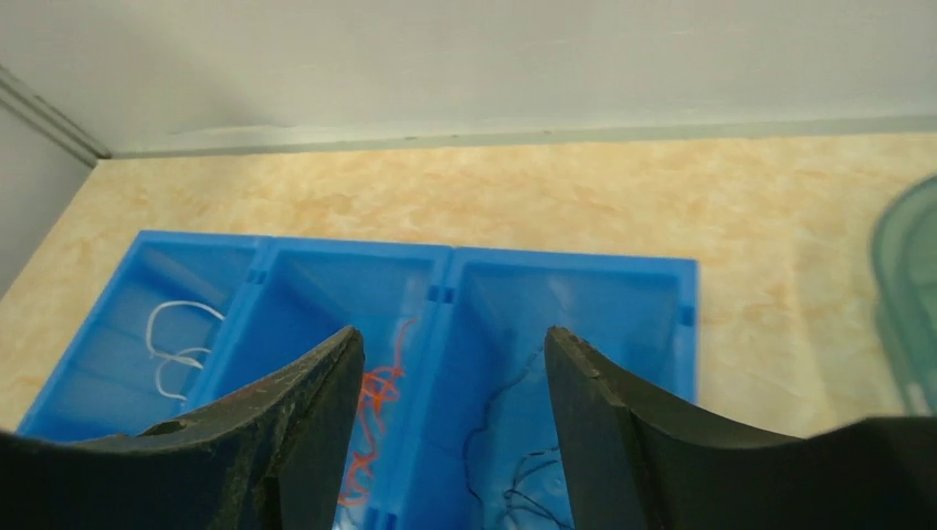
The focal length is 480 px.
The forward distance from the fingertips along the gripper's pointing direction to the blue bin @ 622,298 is 4 inches.
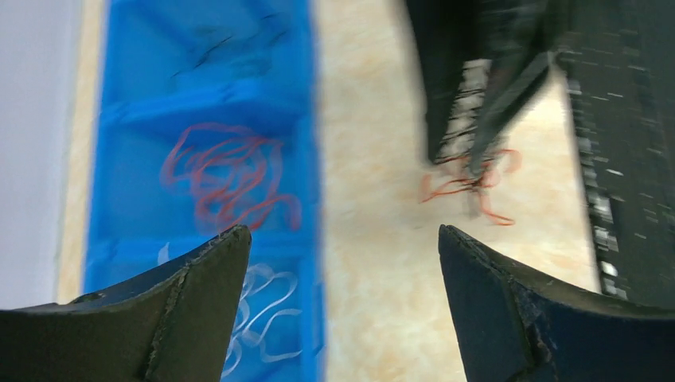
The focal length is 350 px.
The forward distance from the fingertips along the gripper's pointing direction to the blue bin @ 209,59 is 15 inches.
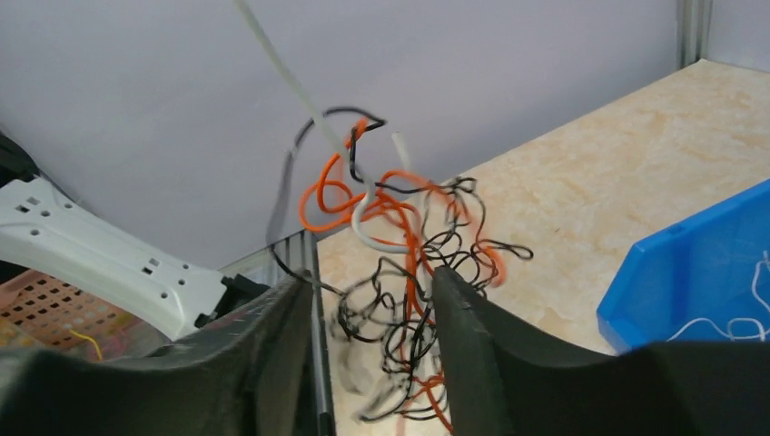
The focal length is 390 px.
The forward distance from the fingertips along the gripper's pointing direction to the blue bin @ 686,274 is 3 inches.
